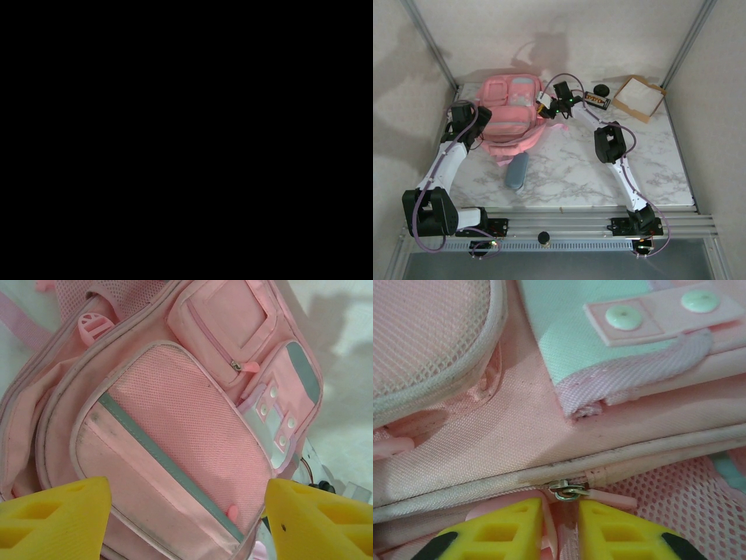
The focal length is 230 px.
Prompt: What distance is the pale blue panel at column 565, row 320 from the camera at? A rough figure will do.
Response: About 9 centimetres

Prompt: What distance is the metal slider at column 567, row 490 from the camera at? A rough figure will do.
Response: About 8 centimetres

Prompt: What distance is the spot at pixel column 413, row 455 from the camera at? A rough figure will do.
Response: About 8 centimetres

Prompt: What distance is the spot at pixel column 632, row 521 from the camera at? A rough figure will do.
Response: About 7 centimetres

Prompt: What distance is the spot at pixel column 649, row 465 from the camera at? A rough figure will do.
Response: About 9 centimetres

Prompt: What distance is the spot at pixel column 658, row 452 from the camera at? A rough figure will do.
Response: About 8 centimetres

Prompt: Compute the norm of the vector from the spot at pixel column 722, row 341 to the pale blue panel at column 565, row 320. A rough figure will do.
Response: About 6 centimetres

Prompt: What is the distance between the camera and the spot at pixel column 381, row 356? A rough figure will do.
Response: About 7 centimetres

